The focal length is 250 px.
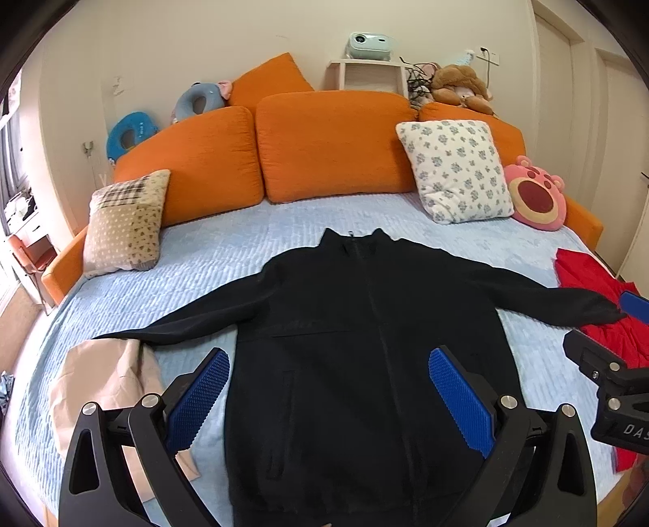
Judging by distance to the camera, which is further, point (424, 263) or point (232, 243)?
point (232, 243)

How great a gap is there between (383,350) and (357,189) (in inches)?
27.38

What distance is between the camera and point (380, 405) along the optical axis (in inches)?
12.57

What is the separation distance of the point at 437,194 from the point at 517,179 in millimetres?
396

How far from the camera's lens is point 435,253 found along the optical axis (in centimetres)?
57.0

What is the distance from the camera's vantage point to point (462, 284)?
0.47 metres

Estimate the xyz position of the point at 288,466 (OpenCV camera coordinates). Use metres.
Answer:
(-0.051, 0.245, 0.258)

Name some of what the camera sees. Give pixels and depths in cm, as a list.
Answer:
- bed (264, 243): 71.5 cm
- orange cushions (333, 146): 79.6 cm
- black zip-up jacket (365, 345): 39.5 cm

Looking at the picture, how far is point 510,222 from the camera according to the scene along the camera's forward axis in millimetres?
765

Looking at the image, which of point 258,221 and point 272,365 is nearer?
point 272,365

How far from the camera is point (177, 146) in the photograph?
0.72 m

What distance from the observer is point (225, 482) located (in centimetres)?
25.1

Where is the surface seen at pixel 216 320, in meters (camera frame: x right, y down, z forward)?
(-0.215, 0.078, 0.449)

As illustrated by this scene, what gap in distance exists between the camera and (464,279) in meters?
0.48

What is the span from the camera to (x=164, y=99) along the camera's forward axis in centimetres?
79.7

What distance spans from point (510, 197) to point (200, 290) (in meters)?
1.11

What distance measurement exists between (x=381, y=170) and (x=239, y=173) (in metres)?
0.53

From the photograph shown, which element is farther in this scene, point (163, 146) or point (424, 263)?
point (163, 146)
